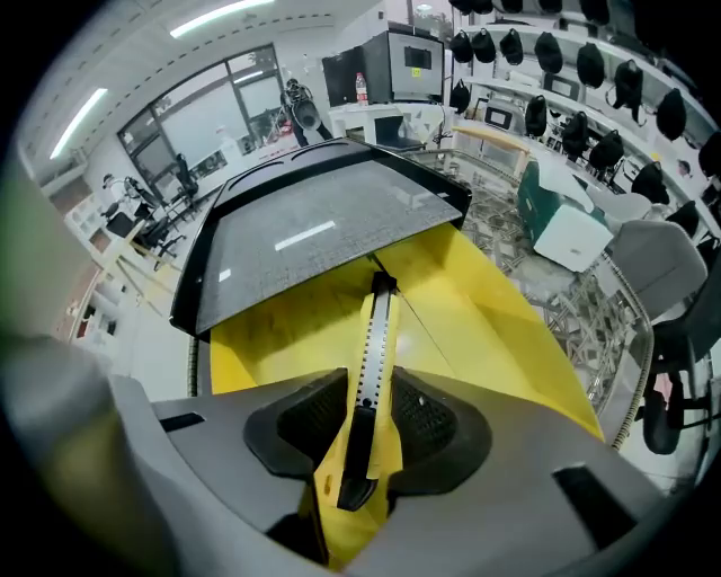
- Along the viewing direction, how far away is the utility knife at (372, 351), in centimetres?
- about 10.8 centimetres
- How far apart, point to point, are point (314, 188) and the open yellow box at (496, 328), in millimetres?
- about 205 millimetres
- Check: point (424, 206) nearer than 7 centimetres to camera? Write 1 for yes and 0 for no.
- 0
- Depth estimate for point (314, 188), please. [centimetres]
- about 15.0 centimetres
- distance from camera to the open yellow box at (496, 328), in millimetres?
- about 114 millimetres
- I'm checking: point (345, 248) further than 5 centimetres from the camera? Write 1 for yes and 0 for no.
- 1
